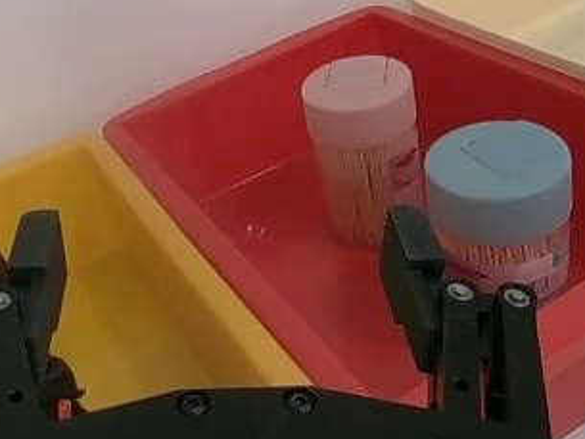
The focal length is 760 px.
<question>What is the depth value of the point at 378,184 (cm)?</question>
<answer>35.2cm</answer>
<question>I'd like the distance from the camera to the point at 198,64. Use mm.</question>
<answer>484mm</answer>
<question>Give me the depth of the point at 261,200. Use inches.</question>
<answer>16.8in</answer>
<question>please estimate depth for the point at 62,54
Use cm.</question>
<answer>43.4cm</answer>
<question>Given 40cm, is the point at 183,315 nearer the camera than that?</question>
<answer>yes</answer>
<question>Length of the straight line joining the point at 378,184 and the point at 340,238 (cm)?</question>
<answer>4.7cm</answer>
